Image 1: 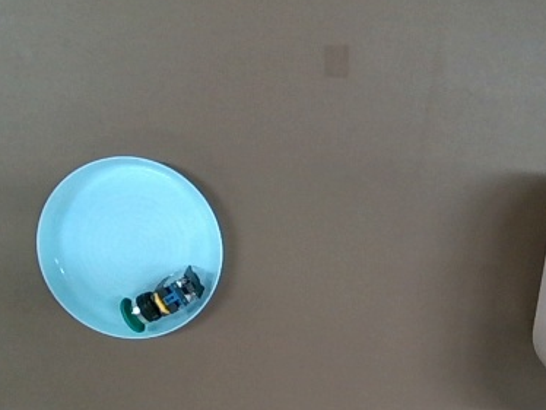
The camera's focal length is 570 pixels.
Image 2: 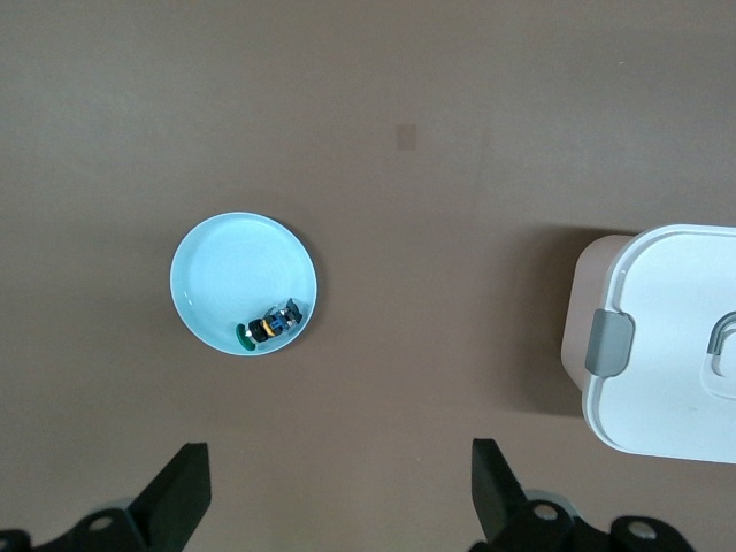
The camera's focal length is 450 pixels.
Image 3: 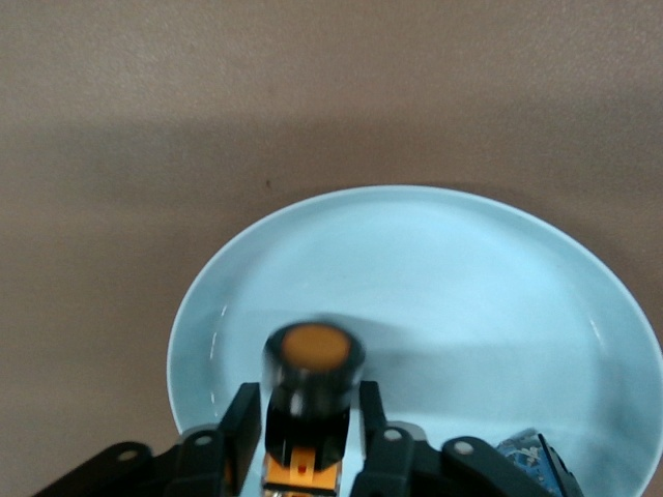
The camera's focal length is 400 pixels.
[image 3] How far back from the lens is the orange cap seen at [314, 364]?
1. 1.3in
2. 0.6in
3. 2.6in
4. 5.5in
4
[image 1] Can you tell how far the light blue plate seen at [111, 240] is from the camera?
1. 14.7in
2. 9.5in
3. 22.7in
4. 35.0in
3
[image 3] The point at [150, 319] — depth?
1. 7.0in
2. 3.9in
1
